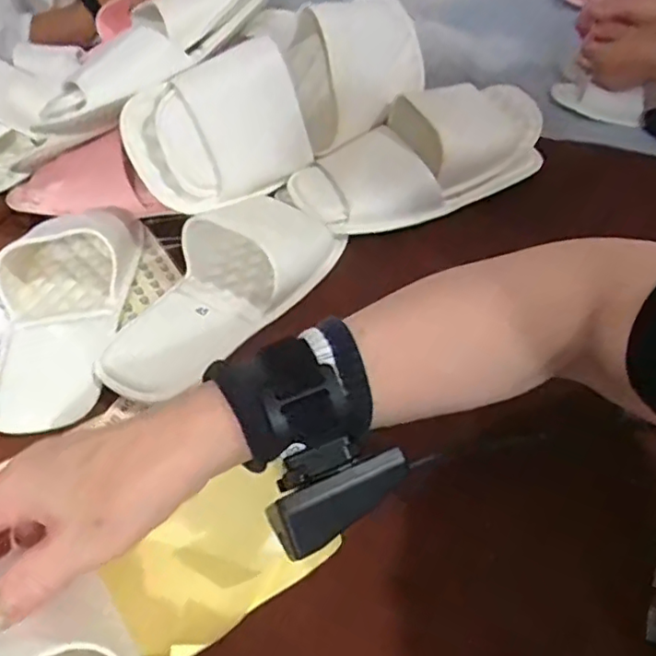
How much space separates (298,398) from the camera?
0.27 metres

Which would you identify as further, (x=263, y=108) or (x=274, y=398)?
(x=263, y=108)

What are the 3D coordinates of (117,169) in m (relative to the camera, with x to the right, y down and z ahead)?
(-0.186, -0.139, 0.531)

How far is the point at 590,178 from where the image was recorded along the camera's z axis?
1.902 ft

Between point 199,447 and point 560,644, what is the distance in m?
0.21

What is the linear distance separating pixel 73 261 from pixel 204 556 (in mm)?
298

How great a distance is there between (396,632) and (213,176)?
13.84 inches

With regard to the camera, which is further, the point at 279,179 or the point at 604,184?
the point at 604,184

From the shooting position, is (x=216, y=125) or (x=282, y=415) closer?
(x=282, y=415)

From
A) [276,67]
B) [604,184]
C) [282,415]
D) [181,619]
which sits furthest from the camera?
[604,184]

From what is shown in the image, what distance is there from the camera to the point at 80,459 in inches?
9.88

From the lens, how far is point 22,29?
1.08 meters

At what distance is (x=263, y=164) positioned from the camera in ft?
1.82

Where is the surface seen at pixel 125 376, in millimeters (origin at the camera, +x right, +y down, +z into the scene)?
(-136, 33, 405)

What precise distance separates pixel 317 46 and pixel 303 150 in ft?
0.28

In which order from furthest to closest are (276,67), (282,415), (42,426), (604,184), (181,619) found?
(604,184) → (276,67) → (42,426) → (181,619) → (282,415)

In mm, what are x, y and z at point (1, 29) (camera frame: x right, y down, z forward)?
(-578, -527, 1065)

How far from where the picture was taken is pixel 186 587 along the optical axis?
12.34 inches

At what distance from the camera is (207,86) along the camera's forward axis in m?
0.53

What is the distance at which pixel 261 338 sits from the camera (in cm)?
43.8

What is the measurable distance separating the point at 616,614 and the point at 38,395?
37.3 centimetres

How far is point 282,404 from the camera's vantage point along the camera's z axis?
0.27 meters

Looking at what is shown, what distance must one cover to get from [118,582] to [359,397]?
0.535 ft
